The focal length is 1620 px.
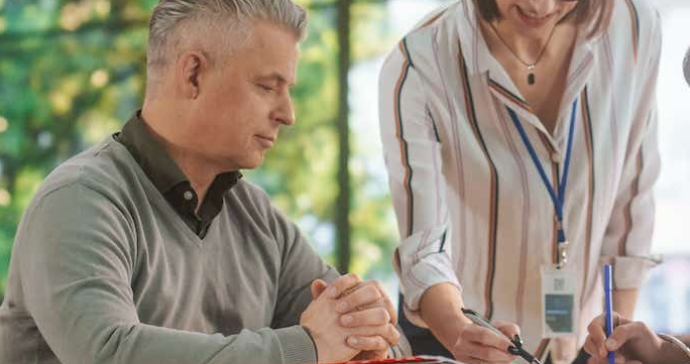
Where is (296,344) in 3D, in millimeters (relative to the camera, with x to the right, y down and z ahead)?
(-67, 225, 2277)

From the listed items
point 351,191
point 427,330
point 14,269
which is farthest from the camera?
point 351,191

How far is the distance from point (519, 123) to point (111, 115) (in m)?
4.51

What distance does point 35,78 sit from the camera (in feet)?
24.3

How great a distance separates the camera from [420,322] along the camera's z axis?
9.14ft

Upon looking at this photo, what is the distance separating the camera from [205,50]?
2554mm

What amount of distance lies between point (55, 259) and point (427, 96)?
33.7 inches

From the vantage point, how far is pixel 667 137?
589cm

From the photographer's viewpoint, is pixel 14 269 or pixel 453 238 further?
pixel 453 238

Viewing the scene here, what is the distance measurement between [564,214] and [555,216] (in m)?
0.03

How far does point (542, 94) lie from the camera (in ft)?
9.62

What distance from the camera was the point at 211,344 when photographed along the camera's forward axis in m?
2.23

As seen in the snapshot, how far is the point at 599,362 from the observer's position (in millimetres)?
2686

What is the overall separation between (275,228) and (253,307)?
171 millimetres

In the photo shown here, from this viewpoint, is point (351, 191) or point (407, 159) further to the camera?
point (351, 191)

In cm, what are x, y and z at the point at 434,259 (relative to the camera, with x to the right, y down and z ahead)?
(15, 13, 276)

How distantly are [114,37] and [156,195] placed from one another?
4.76 metres

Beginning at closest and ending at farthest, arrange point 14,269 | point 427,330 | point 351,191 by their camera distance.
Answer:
1. point 14,269
2. point 427,330
3. point 351,191

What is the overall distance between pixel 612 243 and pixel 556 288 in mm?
368

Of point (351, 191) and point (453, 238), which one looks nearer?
point (453, 238)

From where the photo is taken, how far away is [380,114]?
296 centimetres

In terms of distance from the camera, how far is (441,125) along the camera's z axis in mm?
2920

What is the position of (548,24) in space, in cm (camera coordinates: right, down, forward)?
(36, -28, 285)
